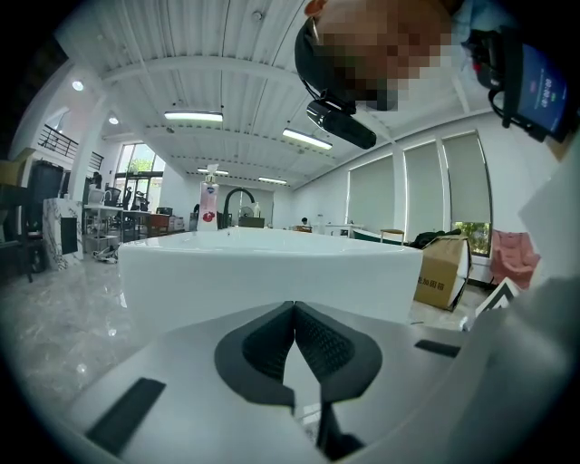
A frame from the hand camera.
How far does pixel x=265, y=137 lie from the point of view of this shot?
10.2ft
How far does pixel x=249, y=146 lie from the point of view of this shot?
11.6ft
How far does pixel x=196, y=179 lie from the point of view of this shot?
16.2ft
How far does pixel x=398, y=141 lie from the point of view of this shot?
7.5ft
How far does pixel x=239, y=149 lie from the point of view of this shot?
12.1ft
